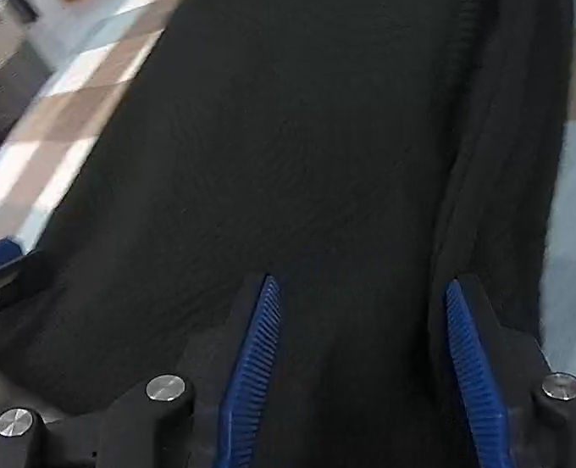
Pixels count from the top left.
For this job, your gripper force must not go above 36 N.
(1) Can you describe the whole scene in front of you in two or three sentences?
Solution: A large piece of black fabric fills most of my view, with a long fold running down its right side. It lies on a checked surface in brown, white and pale blue, which shows at the upper left and along the right edge. My gripper fingers reach in from the bottom of the view.
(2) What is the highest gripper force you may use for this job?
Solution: The highest gripper force I may use is 36 N.
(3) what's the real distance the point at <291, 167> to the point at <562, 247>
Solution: 10.0 centimetres.
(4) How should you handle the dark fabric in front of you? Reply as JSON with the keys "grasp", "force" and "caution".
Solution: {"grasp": "pinch a raised fold or an edge", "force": "gentle but firm enough to stop slipping", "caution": "lift slowly and avoid catching the cloth underneath"}
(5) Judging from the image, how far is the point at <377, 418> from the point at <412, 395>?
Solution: 1.0 centimetres.
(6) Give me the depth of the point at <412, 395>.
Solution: 12.0 centimetres.
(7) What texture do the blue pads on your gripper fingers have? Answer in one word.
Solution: Ribbed
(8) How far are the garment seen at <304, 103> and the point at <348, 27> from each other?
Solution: 4.4 centimetres.
